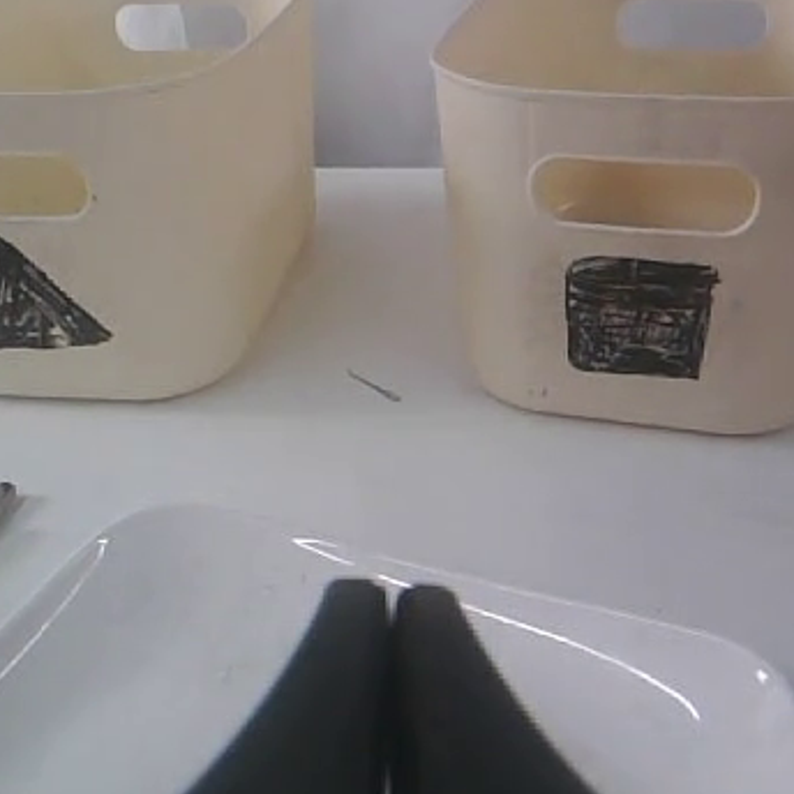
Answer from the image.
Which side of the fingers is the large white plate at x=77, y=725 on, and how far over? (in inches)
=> left: 3.4 inches
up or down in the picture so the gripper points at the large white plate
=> down
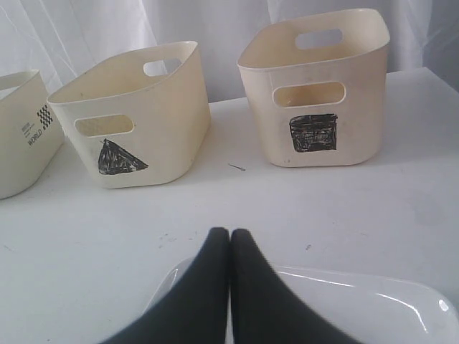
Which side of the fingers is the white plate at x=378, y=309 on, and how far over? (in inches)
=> right: 5.2 inches
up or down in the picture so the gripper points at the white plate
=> down
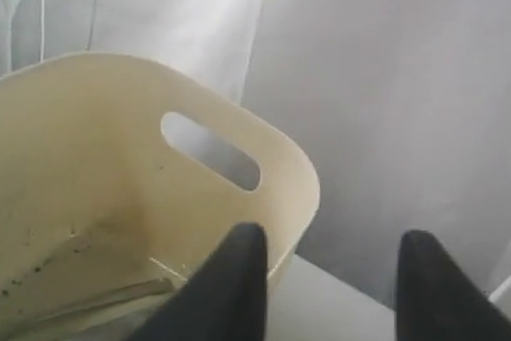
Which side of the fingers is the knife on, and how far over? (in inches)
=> left: 5.7 inches
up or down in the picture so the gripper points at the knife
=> down
